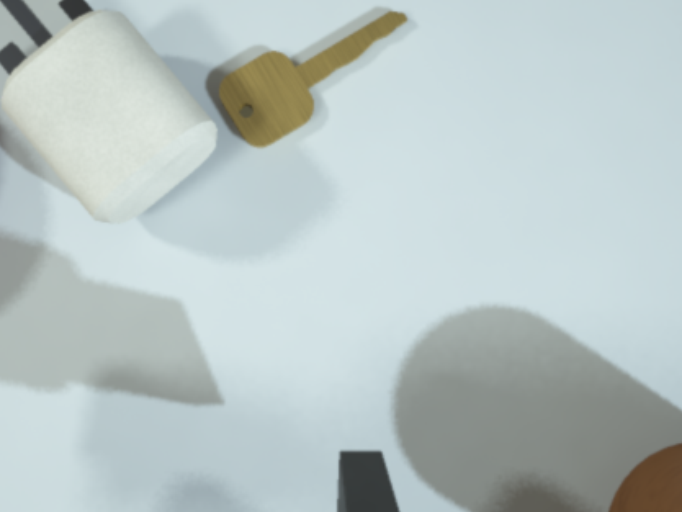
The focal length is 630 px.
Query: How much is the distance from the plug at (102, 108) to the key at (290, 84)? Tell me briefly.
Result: Somewhere around 2.1 in.
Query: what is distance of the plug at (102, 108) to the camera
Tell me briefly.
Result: 5.5 in from the camera.
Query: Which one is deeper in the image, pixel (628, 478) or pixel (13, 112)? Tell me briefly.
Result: Pixel (628, 478) lies farther out.
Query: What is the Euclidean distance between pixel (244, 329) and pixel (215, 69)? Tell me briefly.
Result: That's roughly 2.9 in.
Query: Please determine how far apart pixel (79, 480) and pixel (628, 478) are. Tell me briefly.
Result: Looks like 6.0 in.
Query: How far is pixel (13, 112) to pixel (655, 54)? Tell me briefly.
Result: Just about 6.8 in.
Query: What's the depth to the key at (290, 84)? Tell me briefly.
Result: I'd say 6.8 in.
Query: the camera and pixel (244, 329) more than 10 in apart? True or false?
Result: false
